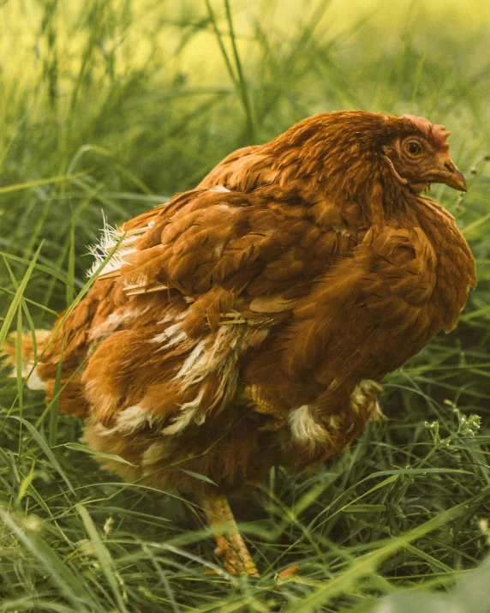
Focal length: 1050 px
the brown chicken at pixel (264, 307) depth value	29.6 inches
point (107, 424) z-depth	31.6 inches
depth to point (475, 393)	36.8 inches
distance between the brown chicken at pixel (264, 307) and point (107, 424)	6.2 inches
point (431, 501) distance from viewpoint	32.8 inches
estimated depth of point (411, 432)	36.5 inches
